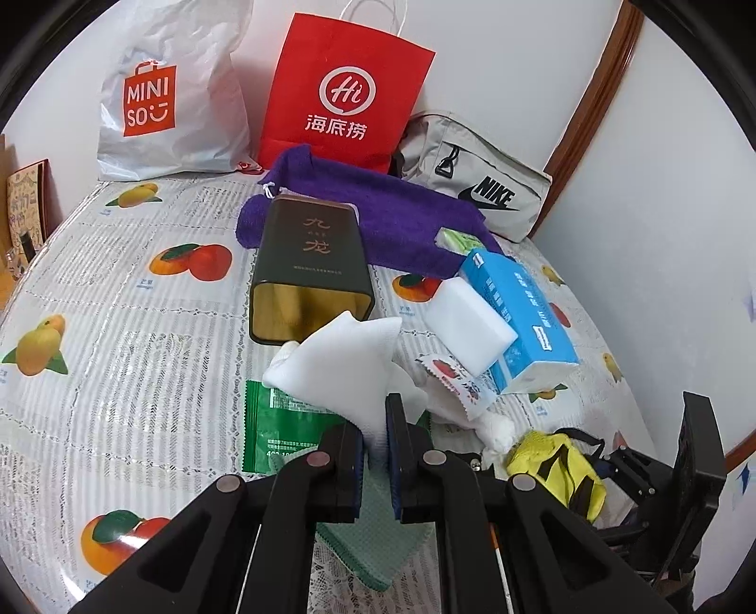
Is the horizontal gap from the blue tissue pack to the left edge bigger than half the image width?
yes
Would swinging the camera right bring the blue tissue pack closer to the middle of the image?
yes
